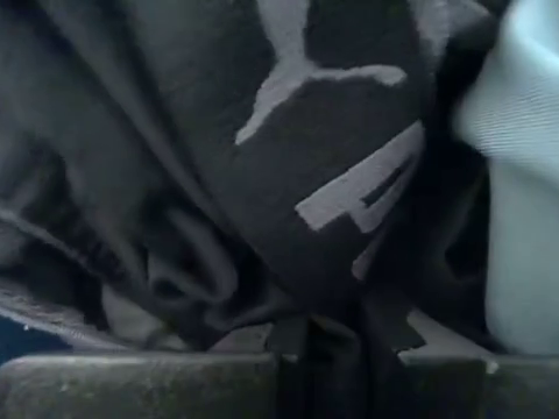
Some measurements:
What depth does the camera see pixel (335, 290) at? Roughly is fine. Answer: 4 inches
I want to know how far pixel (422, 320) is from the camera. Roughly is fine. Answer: 3 inches
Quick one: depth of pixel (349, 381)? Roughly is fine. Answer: 3 inches
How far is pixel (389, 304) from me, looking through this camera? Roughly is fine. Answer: 3 inches
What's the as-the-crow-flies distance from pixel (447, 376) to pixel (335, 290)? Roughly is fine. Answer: 2 inches
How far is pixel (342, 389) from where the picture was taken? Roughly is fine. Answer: 3 inches
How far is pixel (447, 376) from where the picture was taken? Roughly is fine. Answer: 2 inches
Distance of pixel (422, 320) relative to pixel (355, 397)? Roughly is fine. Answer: 1 inch
